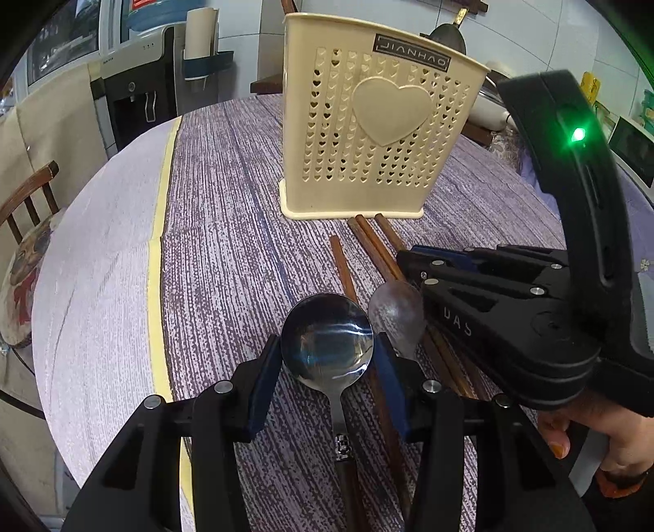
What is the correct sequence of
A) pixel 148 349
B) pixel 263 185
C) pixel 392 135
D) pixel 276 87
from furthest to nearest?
pixel 276 87, pixel 263 185, pixel 392 135, pixel 148 349

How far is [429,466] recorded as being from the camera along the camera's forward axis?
1.69 inches

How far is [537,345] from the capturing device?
0.167ft

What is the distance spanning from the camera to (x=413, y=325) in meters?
0.137

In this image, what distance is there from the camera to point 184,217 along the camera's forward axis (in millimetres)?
185

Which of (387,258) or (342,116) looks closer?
(342,116)

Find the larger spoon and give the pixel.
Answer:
[327, 340]

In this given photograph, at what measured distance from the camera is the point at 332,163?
6.47 inches

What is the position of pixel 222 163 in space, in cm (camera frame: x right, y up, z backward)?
(-11.8, 12.4, -24.3)

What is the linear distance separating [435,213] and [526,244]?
0.134 m

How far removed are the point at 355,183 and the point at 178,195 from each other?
0.542ft

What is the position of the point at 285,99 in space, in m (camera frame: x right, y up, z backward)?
(-0.026, 0.109, -0.127)

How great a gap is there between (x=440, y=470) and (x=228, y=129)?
0.408 metres

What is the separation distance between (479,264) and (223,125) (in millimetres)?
385

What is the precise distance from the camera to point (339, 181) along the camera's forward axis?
17.9cm

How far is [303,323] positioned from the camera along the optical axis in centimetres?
11.5

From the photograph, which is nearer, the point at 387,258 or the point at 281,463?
the point at 281,463

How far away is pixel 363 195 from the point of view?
19.3cm

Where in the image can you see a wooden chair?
(25, 197)
